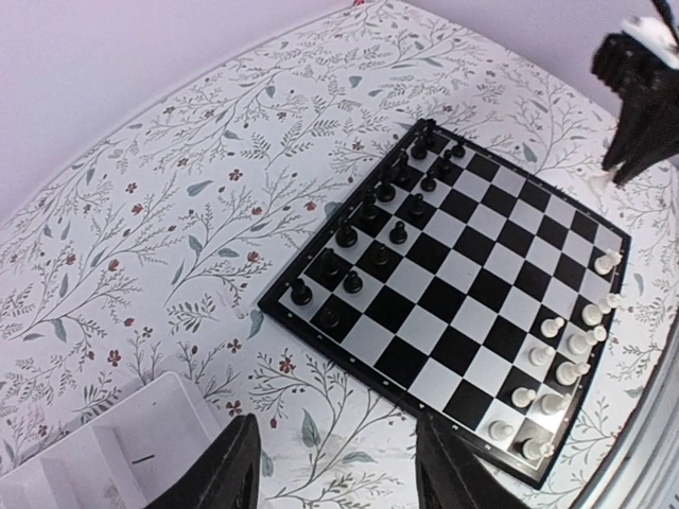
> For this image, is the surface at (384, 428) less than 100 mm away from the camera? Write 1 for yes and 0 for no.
0
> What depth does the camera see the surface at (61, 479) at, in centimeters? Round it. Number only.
22
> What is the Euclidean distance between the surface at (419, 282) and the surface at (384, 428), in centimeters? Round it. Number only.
12
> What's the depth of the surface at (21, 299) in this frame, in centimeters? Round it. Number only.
33
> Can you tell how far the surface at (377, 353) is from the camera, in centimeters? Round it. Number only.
27
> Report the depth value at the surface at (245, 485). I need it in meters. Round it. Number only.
0.08
